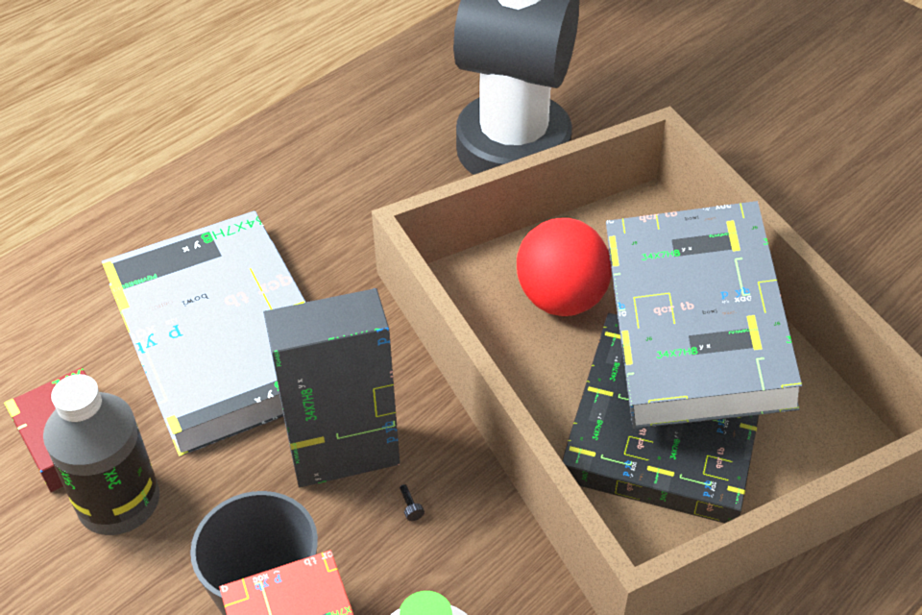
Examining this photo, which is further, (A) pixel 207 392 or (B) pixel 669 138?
(B) pixel 669 138

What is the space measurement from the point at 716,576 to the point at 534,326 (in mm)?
280

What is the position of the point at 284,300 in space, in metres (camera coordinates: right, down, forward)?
(-0.147, -0.006, 0.995)

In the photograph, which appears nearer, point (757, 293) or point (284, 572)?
point (284, 572)

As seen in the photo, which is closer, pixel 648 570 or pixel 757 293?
pixel 648 570

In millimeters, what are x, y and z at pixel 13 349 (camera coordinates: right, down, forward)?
(-376, 35, 1000)

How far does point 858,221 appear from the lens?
1.095m

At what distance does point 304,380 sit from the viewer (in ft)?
2.672

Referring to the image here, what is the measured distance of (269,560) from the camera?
837 millimetres

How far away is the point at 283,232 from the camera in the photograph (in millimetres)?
1091

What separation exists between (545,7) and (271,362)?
1.248 ft

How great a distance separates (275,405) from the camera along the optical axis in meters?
0.940

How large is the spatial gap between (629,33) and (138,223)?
0.564 meters

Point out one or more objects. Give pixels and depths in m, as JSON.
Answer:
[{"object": "bolt", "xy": [412, 507], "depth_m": 0.877}, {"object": "book", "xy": [206, 326], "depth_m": 0.977}]

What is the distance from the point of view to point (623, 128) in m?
1.070

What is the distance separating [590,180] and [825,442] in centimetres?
32.0

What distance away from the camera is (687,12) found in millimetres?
1319

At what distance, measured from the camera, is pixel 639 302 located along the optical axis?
912 mm
